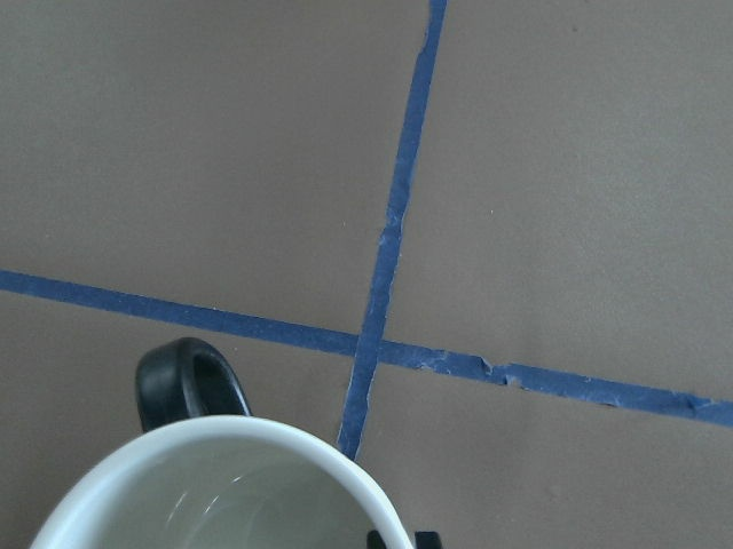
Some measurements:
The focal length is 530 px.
The picture puts the spot at pixel (210, 118) at a depth of eleven inches.
Going straight from the spot at pixel (577, 291) to the spot at pixel (277, 410) covers five inches.
The vector from the spot at pixel (210, 118) to the spot at pixel (542, 386) has a length of eight inches.
The distance from the camera to the spot at pixel (432, 512) is eight inches.
